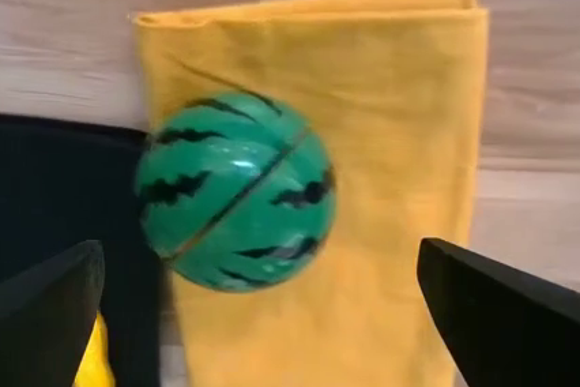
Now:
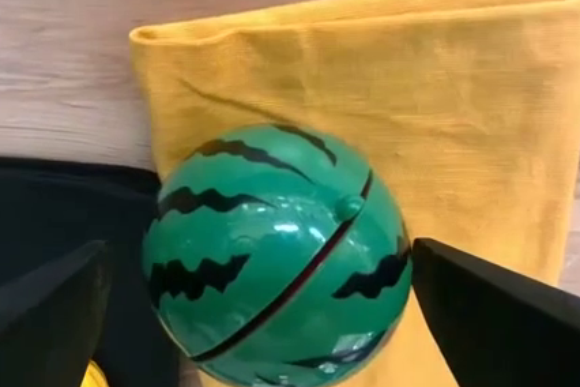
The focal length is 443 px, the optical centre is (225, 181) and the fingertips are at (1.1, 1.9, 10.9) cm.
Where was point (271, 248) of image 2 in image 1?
[229, 168]
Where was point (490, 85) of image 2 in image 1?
[406, 71]
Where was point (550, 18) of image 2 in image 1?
[451, 22]
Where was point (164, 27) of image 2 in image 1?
[159, 15]
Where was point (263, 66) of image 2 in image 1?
[233, 48]
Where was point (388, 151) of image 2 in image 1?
[329, 120]
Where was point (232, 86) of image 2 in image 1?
[209, 62]
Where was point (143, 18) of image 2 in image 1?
[145, 8]
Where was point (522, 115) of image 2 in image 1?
[432, 96]
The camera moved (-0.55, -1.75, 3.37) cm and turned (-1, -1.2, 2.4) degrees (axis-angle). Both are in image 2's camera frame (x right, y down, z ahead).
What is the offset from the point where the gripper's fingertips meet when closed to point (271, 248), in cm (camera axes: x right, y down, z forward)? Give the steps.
In image 1: (229, 168)
Lens distortion: small
Corrected for the turn = (229, 168) rotated by (1, 1.2, -2.4) degrees = (238, 160)
Parallax in y = 160 - 248 = -88 px
Pixels from centre = 160 - 181 = -21 px
Depth = (focal length × move down - pixels from centre × move ahead) / parallax = (443 × (-1.75) - (-21) × 3.37) / (-88) = (-775.25 - (-70.77)) / (-88) = -704.48 / (-88) = 8.0 cm
Right of the camera = (x - centre x) × depth / focal length = (271 - 225) × 8.0 / 443 = 0.8 cm
Down from the camera = (y - centre y) × depth / focal length = (248 - 181) × 8.0 / 443 = 1.2 cm
From the fingertips = (right, down, depth) - fingertips = (0.8, 1.2, 8.0) - (1.1, 1.9, 10.9) = (-0.3, -0.7, -2.9) cm
Between the fingers? maybe
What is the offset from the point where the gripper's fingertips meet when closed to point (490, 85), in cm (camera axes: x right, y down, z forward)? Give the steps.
In image 1: (406, 71)
Lens distortion: small
Corrected for the turn = (406, 71) rotated by (1, 1.2, -2.4) degrees = (413, 54)
Parallax in x = 413 - 490 = -77 px
Pixels from centre = 413 - 225 = 188 px
Depth = (focal length × move right - pixels from centre × move ahead) / parallax = (443 × (-0.55) - 188 × 3.37) / (-77) = (-243.65 - 633.56) / (-77) = -877.21 / (-77) = 11.4 cm
Right of the camera = (x - centre x) × depth / focal length = (490 - 225) × 11.4 / 443 = 6.8 cm
Down from the camera = (y - centre y) × depth / focal length = (85 - 181) × 11.4 / 443 = -2.5 cm
From the fingertips = (right, down, depth) - fingertips = (6.8, -2.5, 11.4) - (1.1, 1.9, 10.9) = (5.7, -4.4, 0.5) cm
Between the fingers? no
